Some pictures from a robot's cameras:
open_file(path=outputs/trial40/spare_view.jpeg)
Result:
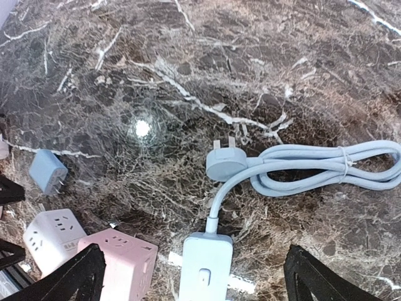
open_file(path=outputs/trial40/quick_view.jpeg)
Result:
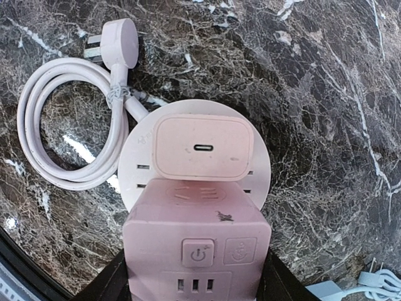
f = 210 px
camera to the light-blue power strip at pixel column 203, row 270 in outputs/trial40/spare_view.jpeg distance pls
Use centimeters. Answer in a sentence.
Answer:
Relative to the camera, the light-blue power strip at pixel column 203, row 270 in outputs/trial40/spare_view.jpeg sits at a depth of 17.0 cm.
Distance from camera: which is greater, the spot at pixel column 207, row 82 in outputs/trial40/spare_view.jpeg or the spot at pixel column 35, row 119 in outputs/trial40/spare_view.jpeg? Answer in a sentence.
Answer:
From the camera's viewpoint, the farther of the spot at pixel column 207, row 82 in outputs/trial40/spare_view.jpeg and the spot at pixel column 35, row 119 in outputs/trial40/spare_view.jpeg is the spot at pixel column 35, row 119 in outputs/trial40/spare_view.jpeg.
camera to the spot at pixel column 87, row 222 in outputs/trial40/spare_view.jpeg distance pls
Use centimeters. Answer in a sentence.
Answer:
The estimated depth of the spot at pixel column 87, row 222 in outputs/trial40/spare_view.jpeg from the camera is 22.6 cm.
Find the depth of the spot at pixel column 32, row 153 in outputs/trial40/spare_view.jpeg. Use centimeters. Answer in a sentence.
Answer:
The distance from the camera to the spot at pixel column 32, row 153 in outputs/trial40/spare_view.jpeg is 25.8 cm.
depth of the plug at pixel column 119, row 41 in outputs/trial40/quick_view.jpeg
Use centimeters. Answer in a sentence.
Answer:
Measured from the camera, the plug at pixel column 119, row 41 in outputs/trial40/quick_view.jpeg is 11.5 cm away.
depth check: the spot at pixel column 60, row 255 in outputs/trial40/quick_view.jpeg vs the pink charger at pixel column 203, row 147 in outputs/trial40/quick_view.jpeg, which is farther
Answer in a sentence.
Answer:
Of the spot at pixel column 60, row 255 in outputs/trial40/quick_view.jpeg and the pink charger at pixel column 203, row 147 in outputs/trial40/quick_view.jpeg, the camera is farther from the spot at pixel column 60, row 255 in outputs/trial40/quick_view.jpeg.
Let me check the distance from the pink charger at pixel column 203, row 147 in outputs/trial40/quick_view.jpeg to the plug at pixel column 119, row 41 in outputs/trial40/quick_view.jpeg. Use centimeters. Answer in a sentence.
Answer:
The distance of the pink charger at pixel column 203, row 147 in outputs/trial40/quick_view.jpeg from the plug at pixel column 119, row 41 in outputs/trial40/quick_view.jpeg is about 8.7 cm.
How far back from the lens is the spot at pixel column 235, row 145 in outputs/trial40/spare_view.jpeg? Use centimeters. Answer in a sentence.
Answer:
The camera is separated from the spot at pixel column 235, row 145 in outputs/trial40/spare_view.jpeg by 18.9 cm.
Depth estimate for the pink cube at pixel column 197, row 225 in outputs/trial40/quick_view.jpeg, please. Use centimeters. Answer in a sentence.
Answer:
The z-distance from the camera to the pink cube at pixel column 197, row 225 in outputs/trial40/quick_view.jpeg is 7.5 cm.
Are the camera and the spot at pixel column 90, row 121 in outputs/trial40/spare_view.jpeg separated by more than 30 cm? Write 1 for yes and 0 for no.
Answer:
0
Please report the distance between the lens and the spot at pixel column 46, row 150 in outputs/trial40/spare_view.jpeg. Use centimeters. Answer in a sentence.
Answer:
The distance between the lens and the spot at pixel column 46, row 150 in outputs/trial40/spare_view.jpeg is 23.0 cm.
